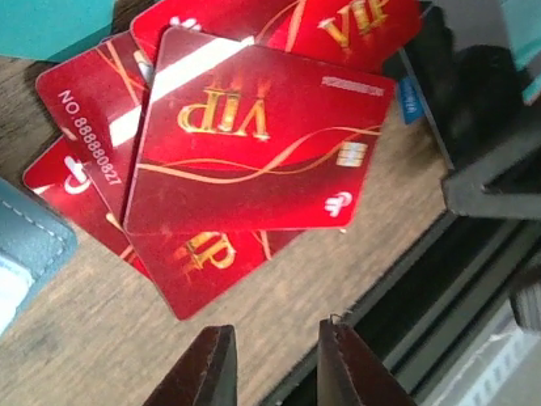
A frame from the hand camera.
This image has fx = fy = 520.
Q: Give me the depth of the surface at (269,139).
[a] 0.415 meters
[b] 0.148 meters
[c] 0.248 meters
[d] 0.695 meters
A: [b]
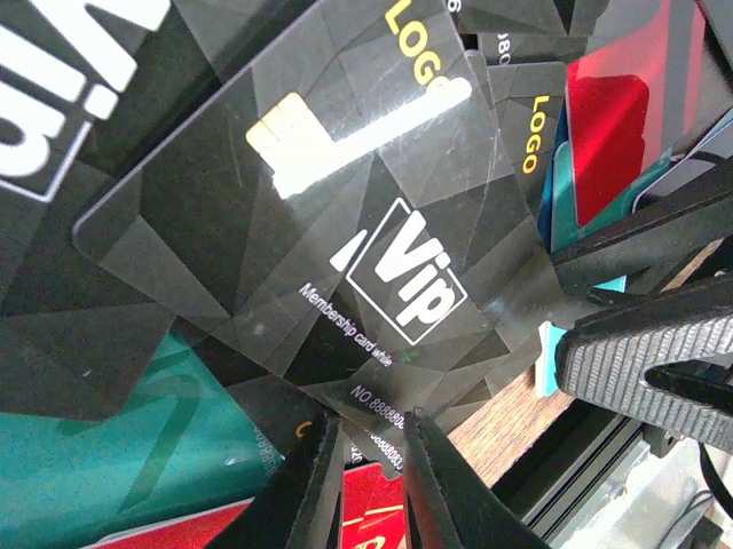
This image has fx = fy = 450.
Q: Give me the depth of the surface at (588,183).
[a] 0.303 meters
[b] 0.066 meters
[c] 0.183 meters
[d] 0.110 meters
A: [d]
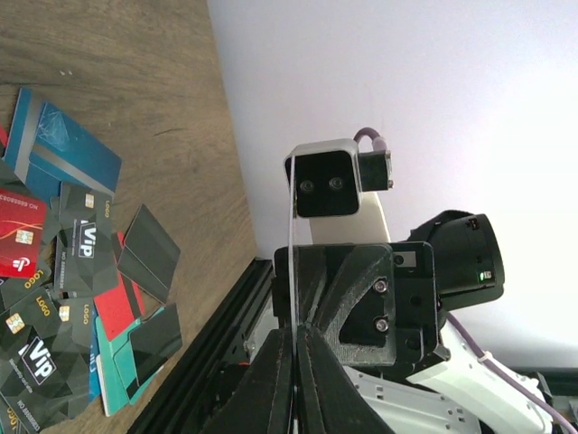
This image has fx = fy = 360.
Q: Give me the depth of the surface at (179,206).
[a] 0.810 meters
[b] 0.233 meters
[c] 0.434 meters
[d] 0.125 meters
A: [c]
